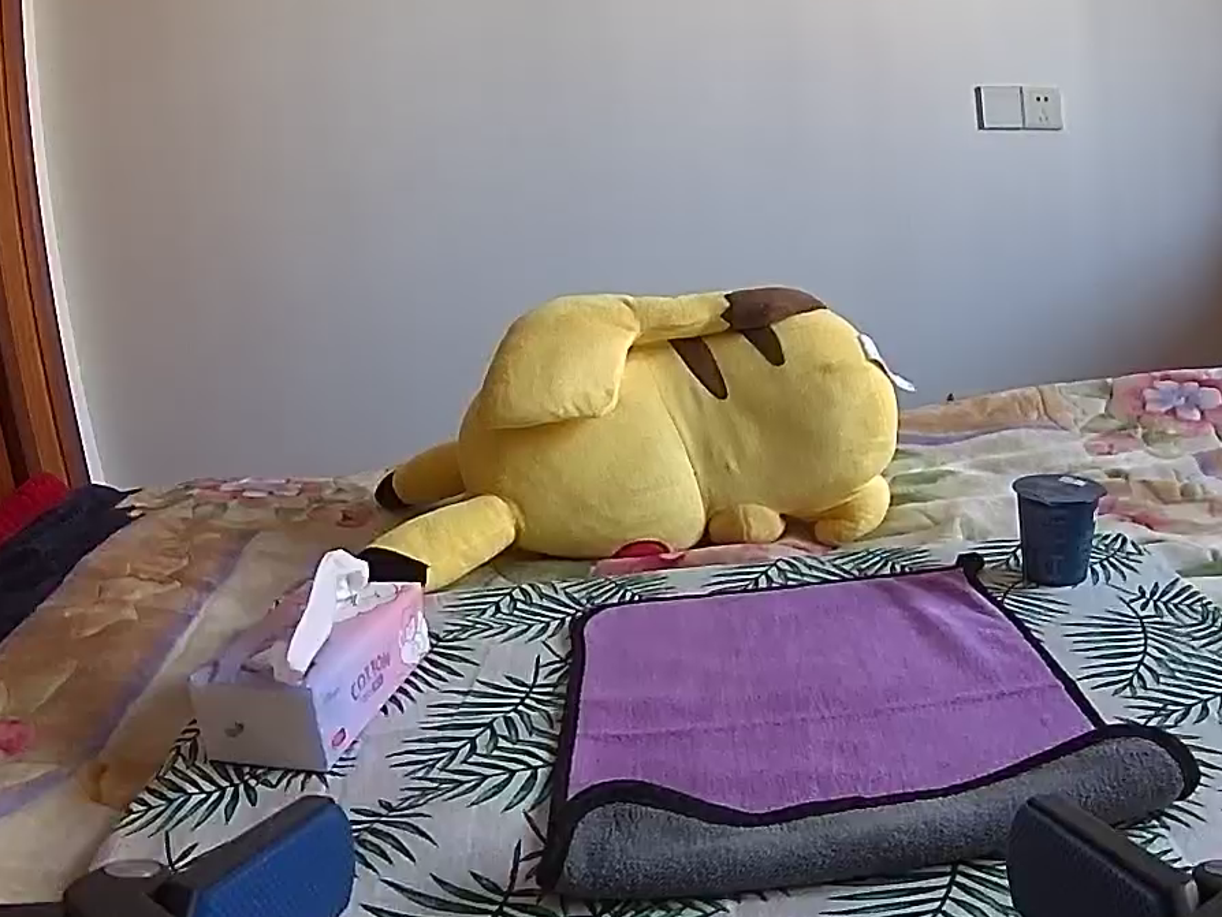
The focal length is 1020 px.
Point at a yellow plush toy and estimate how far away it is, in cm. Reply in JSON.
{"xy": [674, 421], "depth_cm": 84.8}
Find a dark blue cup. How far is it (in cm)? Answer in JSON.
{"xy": [1054, 502], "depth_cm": 66.4}
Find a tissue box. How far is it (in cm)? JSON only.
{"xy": [256, 718], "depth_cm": 51.9}
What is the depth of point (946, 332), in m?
1.84
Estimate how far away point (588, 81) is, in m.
1.66
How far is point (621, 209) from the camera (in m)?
1.74
